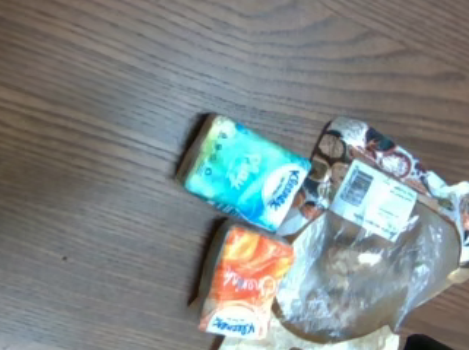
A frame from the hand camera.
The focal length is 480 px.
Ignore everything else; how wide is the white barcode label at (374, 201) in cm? I'd put it at 4.9 cm.
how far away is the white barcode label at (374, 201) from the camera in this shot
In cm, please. Maybe 32.4 cm.
